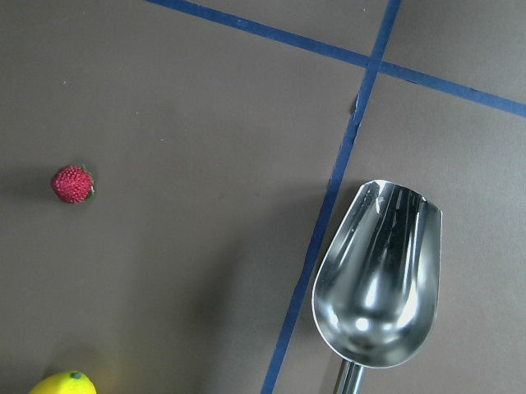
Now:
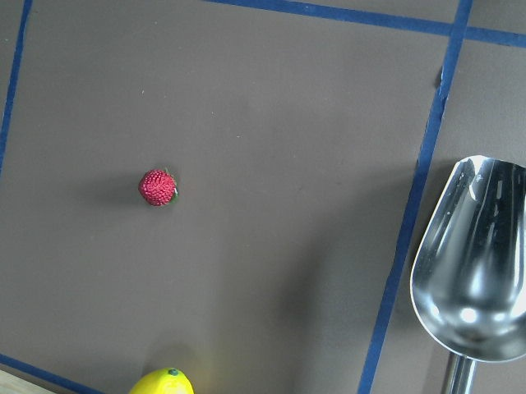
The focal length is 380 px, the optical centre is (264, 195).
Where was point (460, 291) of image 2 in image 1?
[357, 302]
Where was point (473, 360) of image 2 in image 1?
[362, 366]
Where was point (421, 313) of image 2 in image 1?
[320, 321]
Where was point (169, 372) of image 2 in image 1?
[72, 375]
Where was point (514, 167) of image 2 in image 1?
[410, 192]
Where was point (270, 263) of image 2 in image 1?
[185, 267]
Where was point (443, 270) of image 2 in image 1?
[343, 282]
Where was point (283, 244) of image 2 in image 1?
[200, 249]
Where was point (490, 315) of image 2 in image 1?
[380, 325]
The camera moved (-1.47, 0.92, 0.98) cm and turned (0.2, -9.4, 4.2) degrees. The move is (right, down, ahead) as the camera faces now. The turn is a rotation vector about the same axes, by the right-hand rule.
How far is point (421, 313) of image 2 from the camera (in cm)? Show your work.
In image 1: (320, 321)
Lens distortion: small
Without the rotation = (320, 321) rotated by (-0.2, 9.4, -4.2) degrees = (396, 321)
Shift in x = 396 - 421 = -25 px
Pixels from centre = 396 - 264 = 132 px
Depth = (focal length × move right - pixels from centre × move ahead) / shift = (380 × (-1.47) - 132 × 0.98) / (-25) = (-558.6 - 129.36) / (-25) = -687.96 / (-25) = 27.5 cm
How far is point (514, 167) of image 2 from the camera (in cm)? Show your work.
In image 1: (410, 192)
Lens distortion: small
Without the rotation = (410, 192) rotated by (-0.2, 9.4, -4.2) degrees = (486, 179)
Shift in x = 486 - 514 = -28 px
Pixels from centre = 486 - 264 = 222 px
Depth = (focal length × move right - pixels from centre × move ahead) / shift = (380 × (-1.47) - 222 × 0.98) / (-28) = (-558.6 - 217.56) / (-28) = -776.16 / (-28) = 27.7 cm
